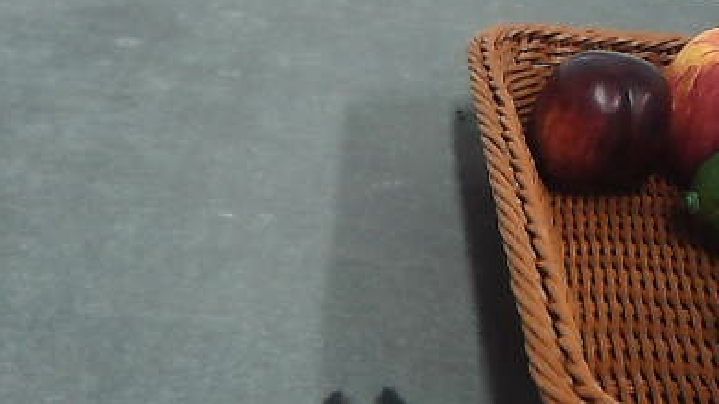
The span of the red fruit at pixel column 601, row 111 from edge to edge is 2 inches.
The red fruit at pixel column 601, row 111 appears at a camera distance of 14 inches.
